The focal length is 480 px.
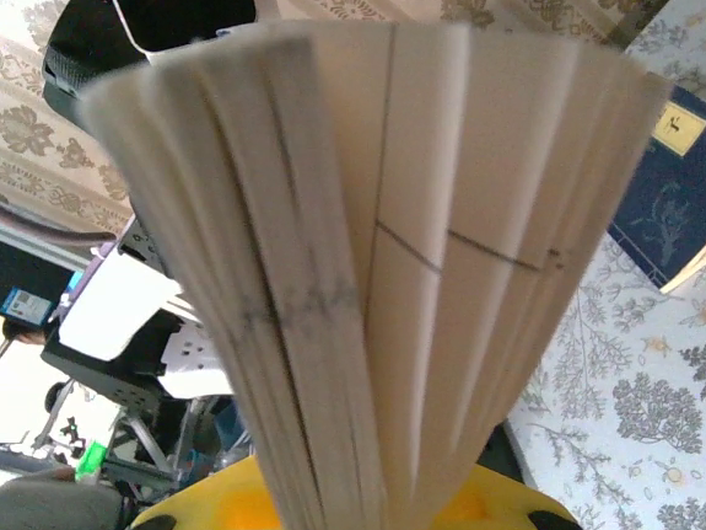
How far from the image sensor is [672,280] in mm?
381

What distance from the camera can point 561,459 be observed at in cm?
40.1

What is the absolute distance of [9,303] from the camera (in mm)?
799

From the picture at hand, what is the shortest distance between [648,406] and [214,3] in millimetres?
389

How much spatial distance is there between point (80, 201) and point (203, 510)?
0.725m

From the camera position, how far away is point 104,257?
13.59 inches

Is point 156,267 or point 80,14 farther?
point 156,267

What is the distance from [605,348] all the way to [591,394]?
0.136ft

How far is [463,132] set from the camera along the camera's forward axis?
0.162 ft

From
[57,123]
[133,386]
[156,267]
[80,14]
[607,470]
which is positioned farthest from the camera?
[57,123]

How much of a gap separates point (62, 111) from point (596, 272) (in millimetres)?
445

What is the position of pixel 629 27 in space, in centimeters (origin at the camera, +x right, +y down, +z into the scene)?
(35.5, -30.4, 62.1)

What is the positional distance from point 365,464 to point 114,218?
73.6 cm

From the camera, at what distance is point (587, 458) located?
0.382 metres

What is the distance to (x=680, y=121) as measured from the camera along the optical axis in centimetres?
41.2

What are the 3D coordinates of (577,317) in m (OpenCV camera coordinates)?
(0.211, 0.050, 0.451)

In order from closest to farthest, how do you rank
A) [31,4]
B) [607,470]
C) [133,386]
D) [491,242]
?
[491,242] → [607,470] → [133,386] → [31,4]

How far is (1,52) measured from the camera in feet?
1.858

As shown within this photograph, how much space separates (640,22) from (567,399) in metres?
0.503

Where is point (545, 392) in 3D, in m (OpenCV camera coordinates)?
(0.179, 0.119, 0.445)

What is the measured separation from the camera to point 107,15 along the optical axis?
208mm

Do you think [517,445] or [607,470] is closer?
[607,470]
